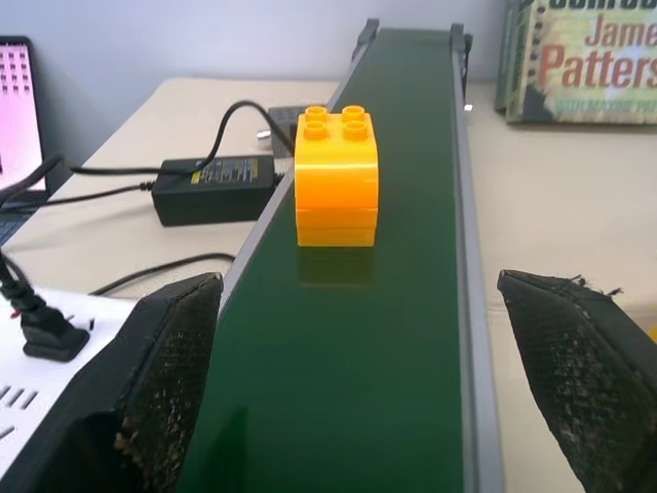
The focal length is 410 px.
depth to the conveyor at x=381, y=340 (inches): 5.0
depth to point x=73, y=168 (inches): 11.9
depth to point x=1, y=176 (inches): 22.8
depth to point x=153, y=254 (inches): 10.9
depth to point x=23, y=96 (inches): 21.5
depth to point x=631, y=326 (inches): 2.6
